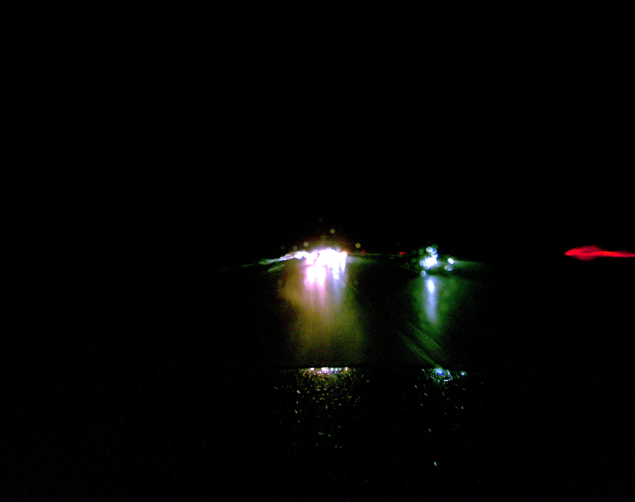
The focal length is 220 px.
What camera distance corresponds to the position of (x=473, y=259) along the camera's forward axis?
20.4 m

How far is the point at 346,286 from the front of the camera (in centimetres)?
1054

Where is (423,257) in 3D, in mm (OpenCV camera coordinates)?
(7593, 305, 16203)

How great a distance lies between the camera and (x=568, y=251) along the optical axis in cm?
2746

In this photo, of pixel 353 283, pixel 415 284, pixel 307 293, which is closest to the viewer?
pixel 307 293

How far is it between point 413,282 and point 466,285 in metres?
2.19

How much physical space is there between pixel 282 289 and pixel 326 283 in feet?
7.91

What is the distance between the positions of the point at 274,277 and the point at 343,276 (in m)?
4.65

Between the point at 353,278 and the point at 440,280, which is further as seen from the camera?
the point at 353,278

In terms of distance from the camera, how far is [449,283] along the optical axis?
10356 mm

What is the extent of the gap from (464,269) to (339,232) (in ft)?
201

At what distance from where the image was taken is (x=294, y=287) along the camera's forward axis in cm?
1074

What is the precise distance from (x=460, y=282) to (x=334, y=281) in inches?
241

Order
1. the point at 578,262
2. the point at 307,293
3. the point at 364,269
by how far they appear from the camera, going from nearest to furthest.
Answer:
the point at 307,293, the point at 578,262, the point at 364,269

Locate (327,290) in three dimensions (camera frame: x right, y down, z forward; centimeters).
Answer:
(40, 160, 959)

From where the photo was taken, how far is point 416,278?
12339 millimetres

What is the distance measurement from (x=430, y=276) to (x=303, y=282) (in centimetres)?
735

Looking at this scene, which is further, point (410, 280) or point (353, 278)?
point (353, 278)

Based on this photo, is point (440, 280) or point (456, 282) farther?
point (440, 280)

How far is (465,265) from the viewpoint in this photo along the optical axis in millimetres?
19407

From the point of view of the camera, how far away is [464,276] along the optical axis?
12.5 meters

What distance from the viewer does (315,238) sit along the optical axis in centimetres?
7668

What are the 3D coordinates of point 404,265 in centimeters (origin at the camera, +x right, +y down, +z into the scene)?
(668, 93, 1742)
